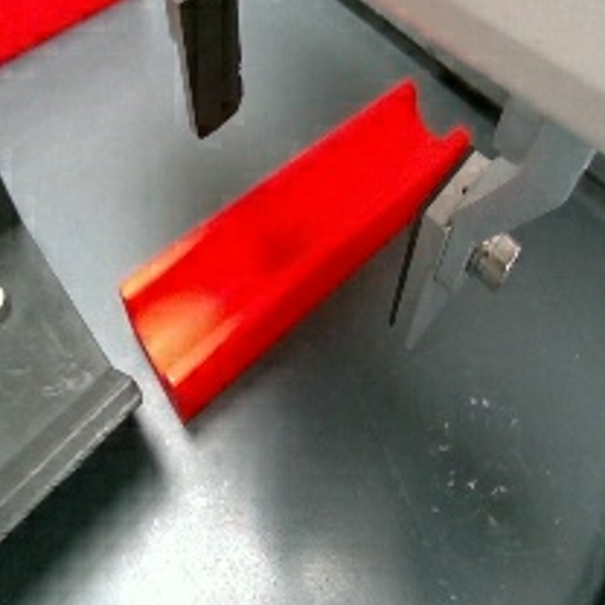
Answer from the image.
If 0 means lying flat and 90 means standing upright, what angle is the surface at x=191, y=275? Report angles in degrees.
61°
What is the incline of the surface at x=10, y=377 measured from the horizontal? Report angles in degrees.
1°
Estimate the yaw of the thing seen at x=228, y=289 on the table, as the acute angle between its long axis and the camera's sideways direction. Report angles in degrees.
39°
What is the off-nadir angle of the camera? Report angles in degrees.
34°
